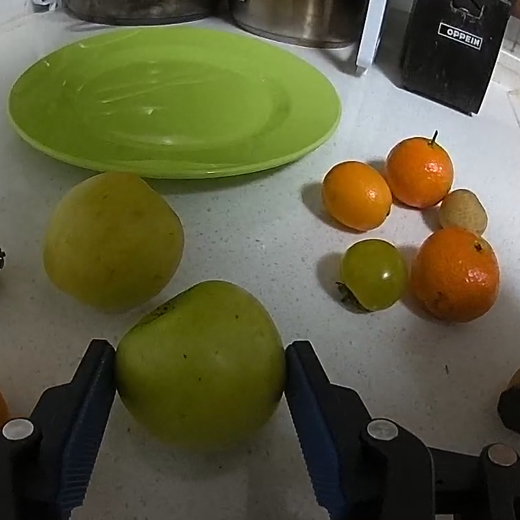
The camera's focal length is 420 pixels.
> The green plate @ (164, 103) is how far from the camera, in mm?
273 mm.
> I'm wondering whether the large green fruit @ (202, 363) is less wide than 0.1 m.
Yes.
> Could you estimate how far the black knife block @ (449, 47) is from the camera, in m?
0.298 m.
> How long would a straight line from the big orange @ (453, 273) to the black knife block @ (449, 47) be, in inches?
10.5 in.
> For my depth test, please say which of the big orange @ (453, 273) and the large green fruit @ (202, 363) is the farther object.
The big orange.
